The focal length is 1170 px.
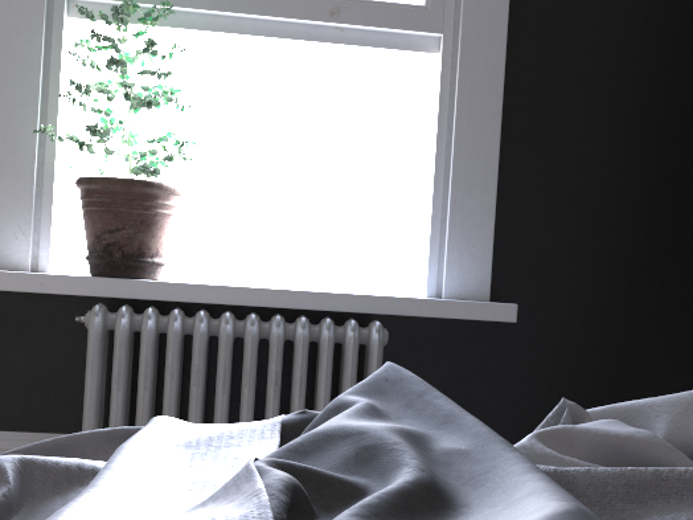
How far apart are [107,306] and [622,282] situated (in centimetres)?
197

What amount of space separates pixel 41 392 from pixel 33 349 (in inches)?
6.2

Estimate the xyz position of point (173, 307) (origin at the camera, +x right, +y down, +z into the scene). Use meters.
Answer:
(-0.64, 0.18, 4.44)

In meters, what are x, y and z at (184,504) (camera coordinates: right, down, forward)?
(-0.18, 0.27, 1.31)

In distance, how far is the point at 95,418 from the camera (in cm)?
405

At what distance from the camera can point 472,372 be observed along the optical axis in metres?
4.51

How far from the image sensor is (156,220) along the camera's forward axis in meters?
4.17

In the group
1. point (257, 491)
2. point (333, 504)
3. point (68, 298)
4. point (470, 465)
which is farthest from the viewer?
point (68, 298)

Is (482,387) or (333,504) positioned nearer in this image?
(333,504)

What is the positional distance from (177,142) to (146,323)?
0.69 m

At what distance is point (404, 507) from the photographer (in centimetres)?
117

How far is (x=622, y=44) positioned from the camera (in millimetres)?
4578

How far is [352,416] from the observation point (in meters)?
1.54

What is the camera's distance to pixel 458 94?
4.39m

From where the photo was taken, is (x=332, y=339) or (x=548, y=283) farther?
(x=548, y=283)

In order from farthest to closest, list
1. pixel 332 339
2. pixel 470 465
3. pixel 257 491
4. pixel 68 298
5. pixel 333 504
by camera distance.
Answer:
pixel 68 298
pixel 332 339
pixel 470 465
pixel 333 504
pixel 257 491

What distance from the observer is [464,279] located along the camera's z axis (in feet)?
14.4

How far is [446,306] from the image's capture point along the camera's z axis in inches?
166

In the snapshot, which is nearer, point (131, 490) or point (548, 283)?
point (131, 490)

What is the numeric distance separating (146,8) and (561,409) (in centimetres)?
297

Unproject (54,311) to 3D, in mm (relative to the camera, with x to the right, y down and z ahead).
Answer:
(-1063, 192, 4409)

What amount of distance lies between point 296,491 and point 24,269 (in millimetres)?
3288

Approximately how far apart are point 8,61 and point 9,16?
0.16 m
